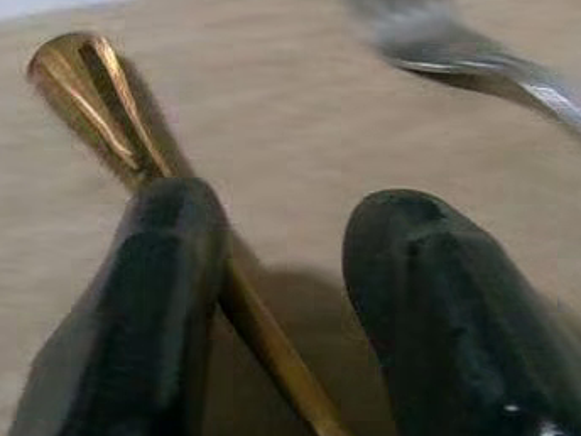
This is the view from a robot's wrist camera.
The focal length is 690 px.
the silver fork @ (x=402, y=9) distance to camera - 17 centimeters
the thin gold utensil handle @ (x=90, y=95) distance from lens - 14 centimeters
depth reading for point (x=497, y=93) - 15 centimeters
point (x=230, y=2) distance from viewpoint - 17 centimeters
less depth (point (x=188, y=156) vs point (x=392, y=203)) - Point (x=392, y=203)
